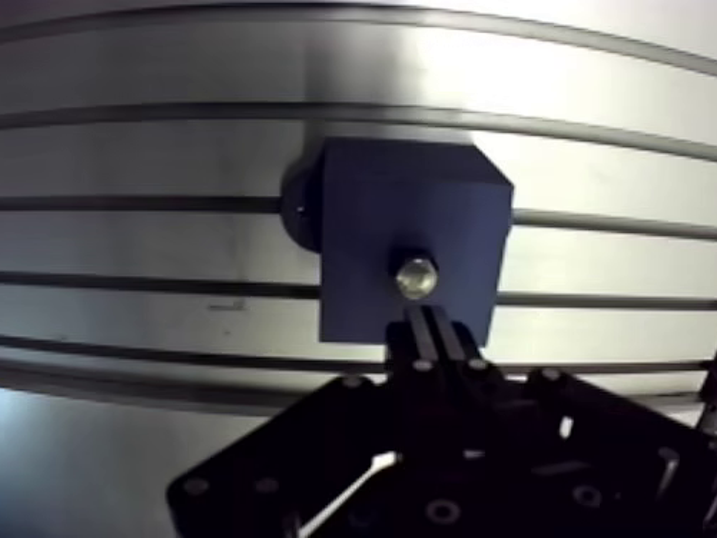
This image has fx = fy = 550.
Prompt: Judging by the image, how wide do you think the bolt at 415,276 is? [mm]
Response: It's about 16 millimetres across.

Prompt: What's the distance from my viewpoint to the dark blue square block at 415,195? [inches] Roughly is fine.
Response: Estimated at 8 inches.

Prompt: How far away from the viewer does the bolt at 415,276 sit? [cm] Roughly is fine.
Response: 21 centimetres.

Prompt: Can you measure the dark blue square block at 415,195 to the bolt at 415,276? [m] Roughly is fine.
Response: roughly 0.03 metres

